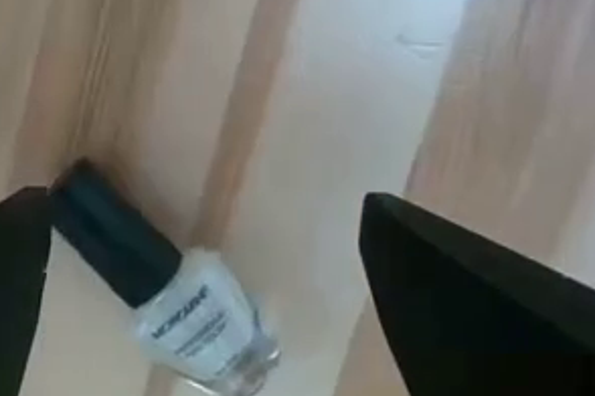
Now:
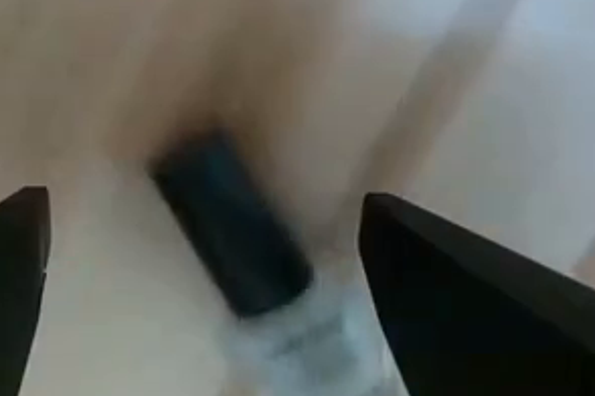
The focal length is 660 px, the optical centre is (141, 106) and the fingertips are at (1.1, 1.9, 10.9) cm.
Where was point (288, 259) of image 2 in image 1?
[164, 253]
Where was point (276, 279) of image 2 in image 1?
[154, 271]
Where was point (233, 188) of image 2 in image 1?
[116, 205]
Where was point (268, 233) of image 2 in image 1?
[145, 236]
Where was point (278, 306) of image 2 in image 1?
[158, 291]
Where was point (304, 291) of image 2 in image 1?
[176, 275]
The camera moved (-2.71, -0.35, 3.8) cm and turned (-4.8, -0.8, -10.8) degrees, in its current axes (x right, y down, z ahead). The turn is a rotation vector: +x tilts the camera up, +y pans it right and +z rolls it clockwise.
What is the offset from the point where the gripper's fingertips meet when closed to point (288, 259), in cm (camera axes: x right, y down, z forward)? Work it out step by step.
Match in image 1: (164, 253)
Lens distortion: small
With the camera's turn undone = (164, 253) rotated by (4.8, 0.8, 10.8) degrees = (150, 199)
Shift in x = 150 − 288 = -138 px
Pixels from centre = 150 − 141 = 9 px
Depth = (focal length × move right − pixels from centre × move ahead) / shift = (660 × (-2.71) − 9 × 3.8) / (-138) = (-1788.6 − 34.2) / (-138) = -1822.8 / (-138) = 13.2 cm
Right of the camera = (x − centre x) × depth / focal length = (288 − 141) × 13.2 / 660 = 2.9 cm
Down from the camera = (y − centre y) × depth / focal length = (259 − 106) × 13.2 / 660 = 3.1 cm
From the fingertips = (right, down, depth) − fingertips = (2.9, 3.1, 13.2) − (1.1, 1.9, 10.9) = (1.8, 1.2, 2.3) cm
Between the fingers? no
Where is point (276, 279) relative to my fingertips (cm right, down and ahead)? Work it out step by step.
Match in image 1: (154, 271)
Lens distortion: small
With the camera's turn undone = (154, 271) rotated by (4.8, 0.8, 10.8) degrees = (137, 214)
Shift in x = 137 − 276 = -139 px
Pixels from centre = 137 − 141 = -4 px
Depth = (focal length × move right − pixels from centre × move ahead) / shift = (660 × (-2.71) − (-4) × 3.8) / (-139) = (-1788.6 − (-15.2)) / (-139) = -1773.4 / (-139) = 12.8 cm
Right of the camera = (x − centre x) × depth / focal length = (276 − 141) × 12.8 / 660 = 2.6 cm
Down from the camera = (y − centre y) × depth / focal length = (279 − 106) × 12.8 / 660 = 3.4 cm
From the fingertips = (right, down, depth) − fingertips = (2.6, 3.4, 12.8) − (1.1, 1.9, 10.9) = (1.5, 1.5, 1.9) cm
Between the fingers? no
